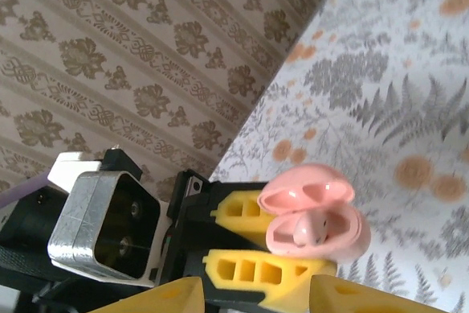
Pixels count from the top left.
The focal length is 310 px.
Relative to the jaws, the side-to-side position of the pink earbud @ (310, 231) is 2.5 centimetres right.
